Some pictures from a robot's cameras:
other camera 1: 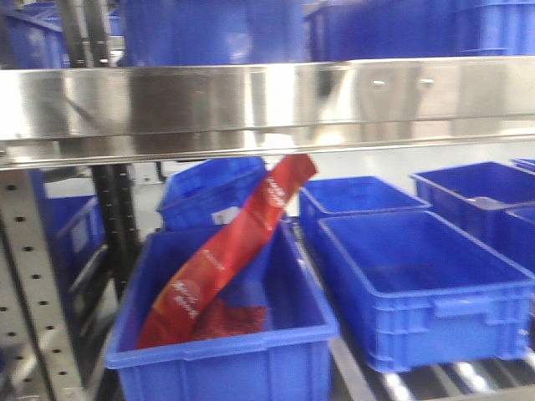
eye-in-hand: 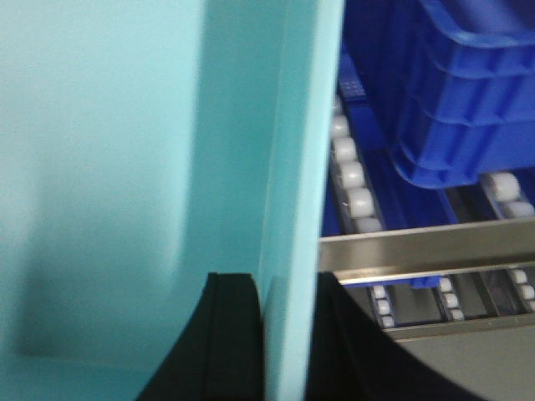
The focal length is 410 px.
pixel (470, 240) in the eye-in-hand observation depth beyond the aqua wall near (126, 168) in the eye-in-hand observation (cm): 21.0
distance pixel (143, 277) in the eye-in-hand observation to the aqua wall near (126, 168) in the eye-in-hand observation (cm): 5.2
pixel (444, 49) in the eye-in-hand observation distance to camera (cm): 31.2
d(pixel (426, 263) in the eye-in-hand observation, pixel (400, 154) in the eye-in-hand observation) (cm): 11.3
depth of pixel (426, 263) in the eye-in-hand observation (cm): 41.4
